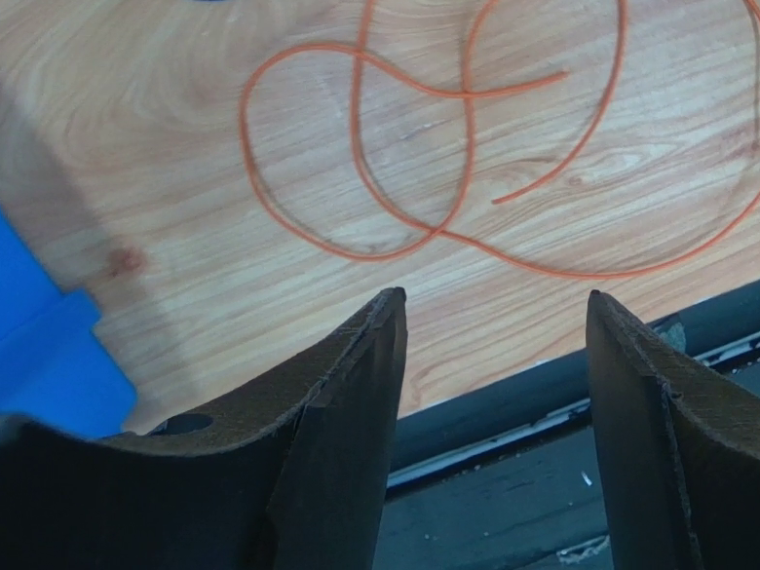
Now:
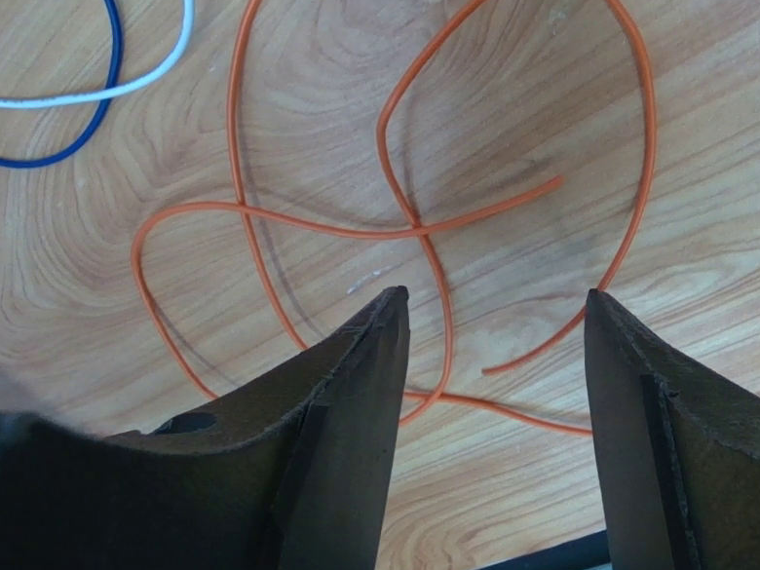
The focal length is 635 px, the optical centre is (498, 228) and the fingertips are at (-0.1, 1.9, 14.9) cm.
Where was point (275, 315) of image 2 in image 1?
[343, 147]
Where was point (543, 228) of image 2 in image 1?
[544, 109]
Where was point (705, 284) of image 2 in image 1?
[630, 163]
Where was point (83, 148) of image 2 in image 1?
out of view
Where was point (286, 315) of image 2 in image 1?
[350, 149]
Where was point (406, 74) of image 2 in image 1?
out of view
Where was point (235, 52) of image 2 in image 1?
out of view
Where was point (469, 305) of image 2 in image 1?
[483, 159]
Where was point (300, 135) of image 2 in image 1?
[410, 18]
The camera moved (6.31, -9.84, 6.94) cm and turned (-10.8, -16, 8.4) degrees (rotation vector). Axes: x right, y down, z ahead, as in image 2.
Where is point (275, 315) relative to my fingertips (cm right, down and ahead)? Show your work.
Same point in image 1: (343, 147)
Lens distortion: small
With the camera's turn undone = (343, 147) rotated by (10.8, 16, -8.4) degrees = (502, 36)
Disparity in y = 36 - 315 = -279 px
Pixels from centre = 36 - 228 = -192 px
Depth = (focal length · move down - pixels from centre · move ahead) / disparity = (635 · (-9.84) - (-192) · 6.94) / (-279) = (-6248.4 - (-1332.48)) / (-279) = -4915.92 / (-279) = 17.6 cm
Right of the camera = (x - centre x) · depth / focal length = (275 - 498) · 17.6 / 635 = -6.2 cm
Down from the camera = (y - centre y) · depth / focal length = (315 - 228) · 17.6 / 635 = 2.4 cm
From the fingertips = (right, down, depth) - fingertips = (-6.2, 2.4, 17.6) - (-0.1, 1.9, 14.9) = (-6.1, 0.5, 2.7) cm
If I closed now, would that point be between the fingertips? no
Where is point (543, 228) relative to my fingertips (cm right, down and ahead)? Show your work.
Same point in image 1: (544, 109)
Lens distortion: small
With the camera's turn undone = (544, 109) rotated by (10.8, 16, -8.4) degrees = (709, -53)
Disparity in y = -53 - 228 = -281 px
Pixels from centre = -53 - 228 = -281 px
Depth = (focal length · move down - pixels from centre · move ahead) / disparity = (635 · (-9.84) - (-281) · 6.94) / (-281) = (-6248.4 - (-1950.14)) / (-281) = -4298.26 / (-281) = 15.3 cm
Right of the camera = (x - centre x) · depth / focal length = (543 - 498) · 15.3 / 635 = 1.1 cm
Down from the camera = (y - centre y) · depth / focal length = (228 - 228) · 15.3 / 635 = 0.0 cm
From the fingertips = (right, down, depth) - fingertips = (1.1, 0.0, 15.3) - (-0.1, 1.9, 14.9) = (1.2, -1.9, 0.4) cm
If I closed now, would that point be between the fingertips? no
